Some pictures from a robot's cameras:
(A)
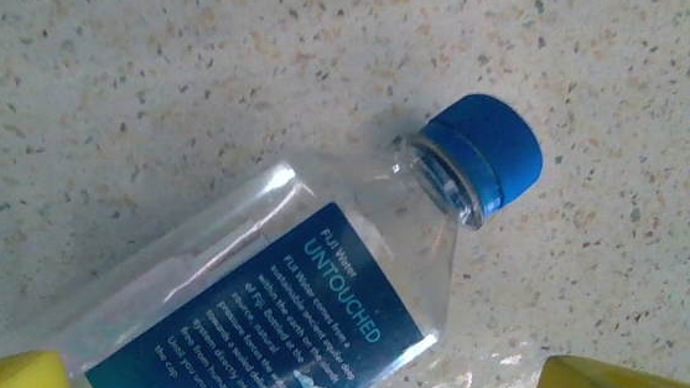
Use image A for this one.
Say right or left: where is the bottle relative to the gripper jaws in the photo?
Left
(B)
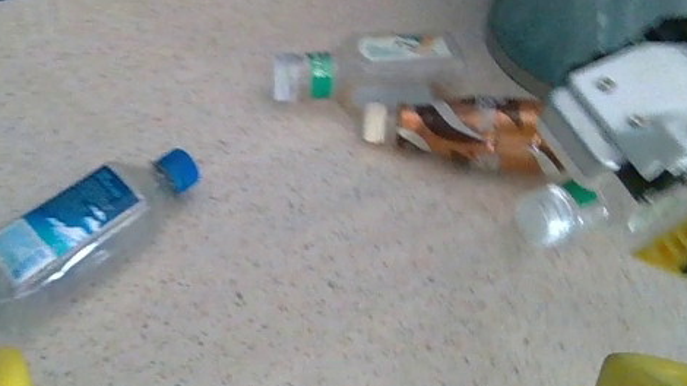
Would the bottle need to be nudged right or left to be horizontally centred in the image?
Right
